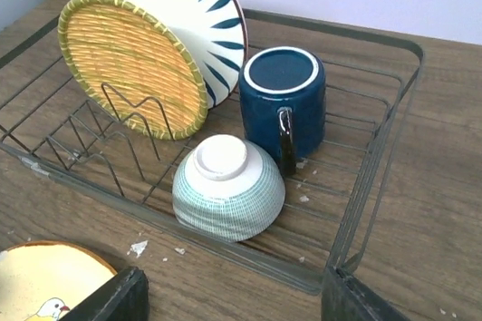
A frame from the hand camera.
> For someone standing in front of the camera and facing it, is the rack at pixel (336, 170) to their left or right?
left
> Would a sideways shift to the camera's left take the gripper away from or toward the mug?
away from
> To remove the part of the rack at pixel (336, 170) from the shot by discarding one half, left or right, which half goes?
right
